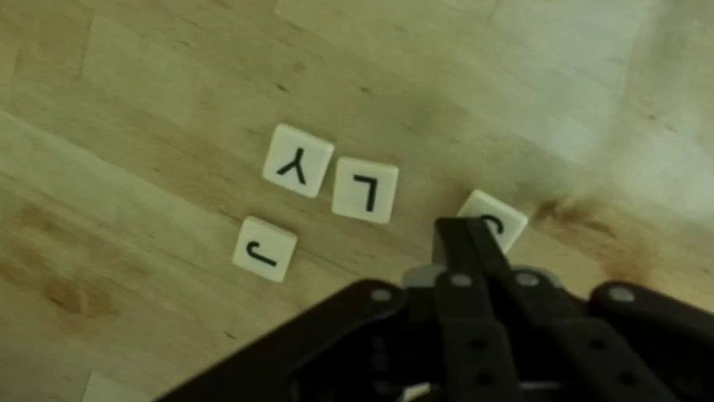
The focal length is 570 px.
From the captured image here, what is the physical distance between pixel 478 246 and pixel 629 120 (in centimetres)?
5.6

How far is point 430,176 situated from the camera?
174 millimetres

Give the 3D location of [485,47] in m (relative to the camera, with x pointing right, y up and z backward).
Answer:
(0.035, 0.042, -0.157)

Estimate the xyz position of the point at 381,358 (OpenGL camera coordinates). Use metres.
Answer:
(0.005, -0.033, -0.121)

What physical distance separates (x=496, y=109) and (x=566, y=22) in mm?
29

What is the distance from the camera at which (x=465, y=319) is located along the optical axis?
0.349 feet

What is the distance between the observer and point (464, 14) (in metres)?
0.154

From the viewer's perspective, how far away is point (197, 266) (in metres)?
0.203

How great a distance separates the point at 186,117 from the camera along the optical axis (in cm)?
18.1

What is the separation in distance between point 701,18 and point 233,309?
0.170 metres

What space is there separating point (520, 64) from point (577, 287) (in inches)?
2.87

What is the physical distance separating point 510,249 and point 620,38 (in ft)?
0.224

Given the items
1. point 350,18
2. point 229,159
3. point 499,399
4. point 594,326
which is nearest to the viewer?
point 499,399

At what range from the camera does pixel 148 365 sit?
0.226 m

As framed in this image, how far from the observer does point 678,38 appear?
14.7 cm

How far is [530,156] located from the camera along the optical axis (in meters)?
0.166

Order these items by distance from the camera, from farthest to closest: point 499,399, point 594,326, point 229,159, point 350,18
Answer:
point 229,159
point 350,18
point 594,326
point 499,399

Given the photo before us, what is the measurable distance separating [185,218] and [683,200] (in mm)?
156

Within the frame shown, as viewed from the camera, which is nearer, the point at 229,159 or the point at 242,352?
the point at 242,352

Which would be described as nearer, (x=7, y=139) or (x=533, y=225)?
(x=533, y=225)

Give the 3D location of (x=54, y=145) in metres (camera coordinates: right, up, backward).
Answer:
(-0.103, 0.019, -0.194)

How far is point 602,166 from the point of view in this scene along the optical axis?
16.4 centimetres
